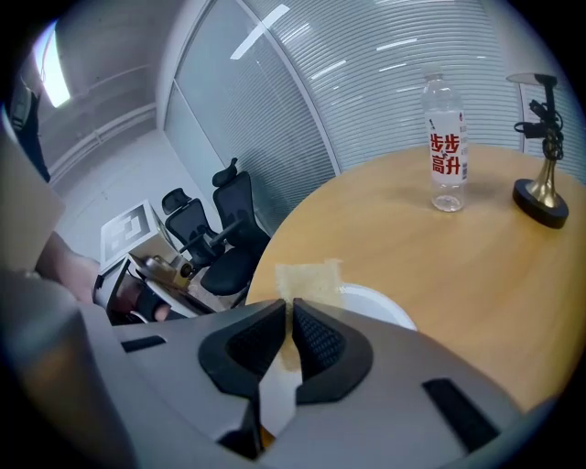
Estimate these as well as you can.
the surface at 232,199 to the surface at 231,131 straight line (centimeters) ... 59.0
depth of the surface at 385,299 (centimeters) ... 12.2
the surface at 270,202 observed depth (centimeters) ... 132.4
